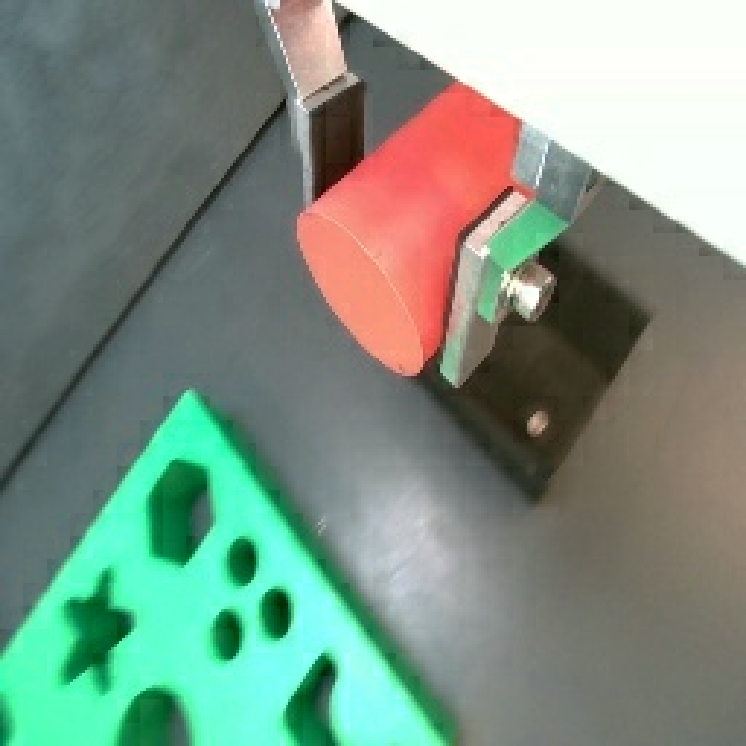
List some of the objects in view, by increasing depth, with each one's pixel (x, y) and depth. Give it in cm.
1. green shape sorter board: [190, 610]; 27.1 cm
2. black metal plate: [540, 386]; 29.6 cm

